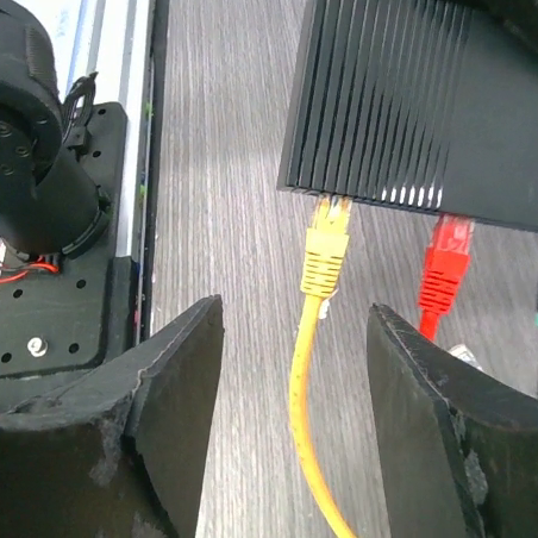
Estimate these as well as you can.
- The red plug at (445,266) is not as close as the yellow plug at (325,246) to which side edge of the photo, right or left?
= left
- Suppose the robot wants the switch dead centre in its view. Should it rotate the camera right or left?
= right
- To reach the yellow plug at (325,246) starting at the switch, which would be the wrong way to move in the image, right or left?
= right
